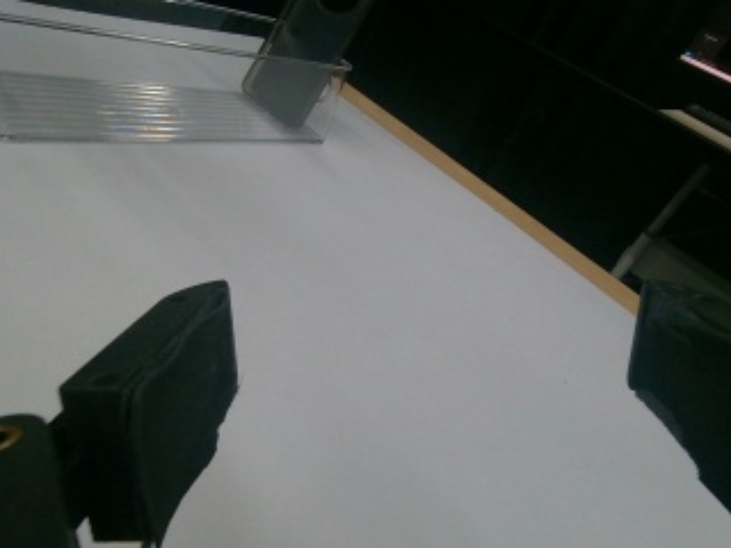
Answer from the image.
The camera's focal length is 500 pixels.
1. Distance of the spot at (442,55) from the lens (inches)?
That's 60.1 inches.
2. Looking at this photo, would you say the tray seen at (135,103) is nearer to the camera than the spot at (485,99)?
yes
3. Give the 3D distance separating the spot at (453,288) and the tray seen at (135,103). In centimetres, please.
It comes to 25.5 centimetres.
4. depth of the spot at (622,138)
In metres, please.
Approximately 1.554 metres.
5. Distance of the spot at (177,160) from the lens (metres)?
Close to 0.352 metres.
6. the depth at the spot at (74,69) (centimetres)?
Its depth is about 30.3 centimetres.
